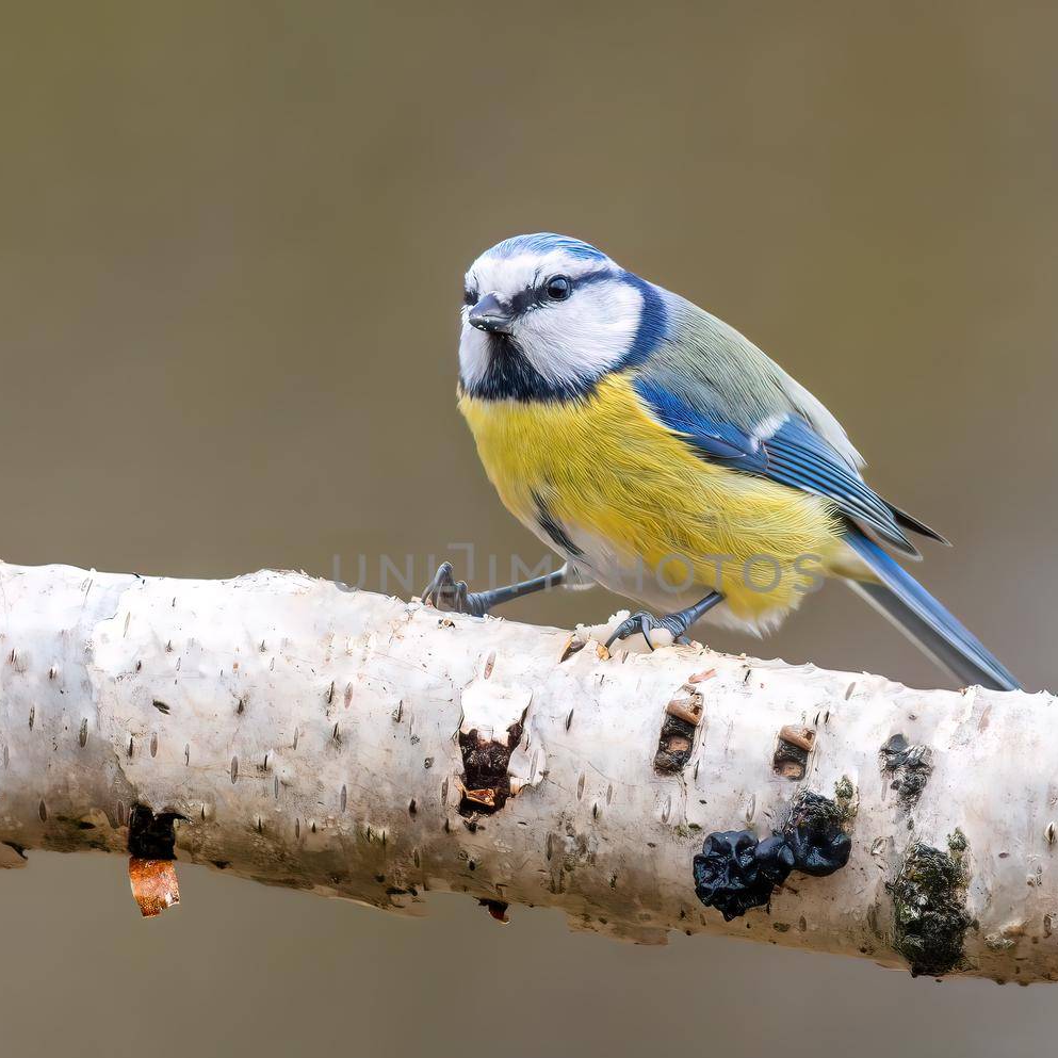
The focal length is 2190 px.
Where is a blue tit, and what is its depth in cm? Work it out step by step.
Location: (673, 459)
Opposite edges: (464, 310), (1011, 689)
Span in the image = sqrt((1011 - 464)^2 + (689 - 310)^2) = 665 px
Physical span: about 10.5 cm
Depth = focal length * physical span / span in the image = 2190 * 10.5 / 665 = 34.6 cm
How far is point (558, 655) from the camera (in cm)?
27.6
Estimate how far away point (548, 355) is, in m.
0.34
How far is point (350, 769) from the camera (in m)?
0.27
